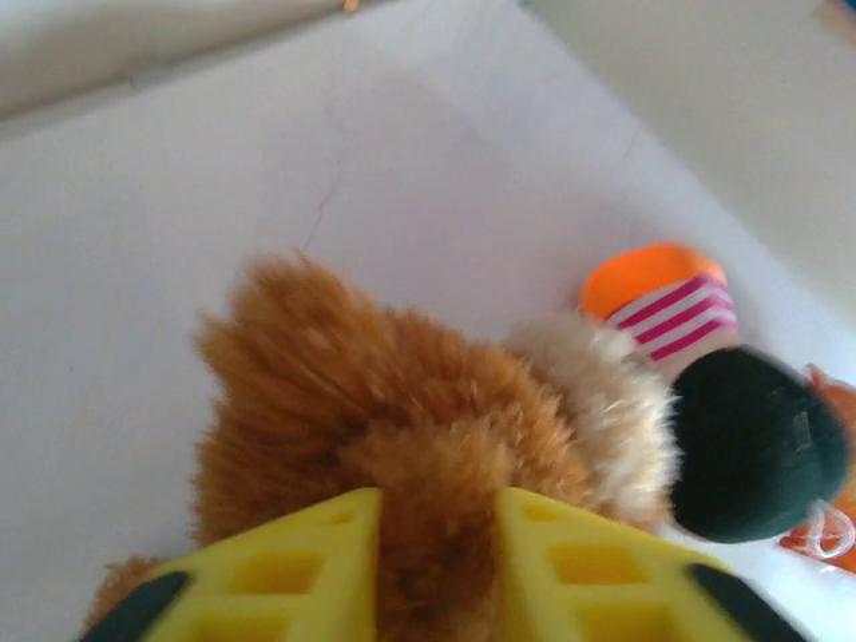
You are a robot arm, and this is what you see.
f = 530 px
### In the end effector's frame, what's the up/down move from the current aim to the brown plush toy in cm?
1.3 up

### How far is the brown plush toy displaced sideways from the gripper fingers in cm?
1.8 left

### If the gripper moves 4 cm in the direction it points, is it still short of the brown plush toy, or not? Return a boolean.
False

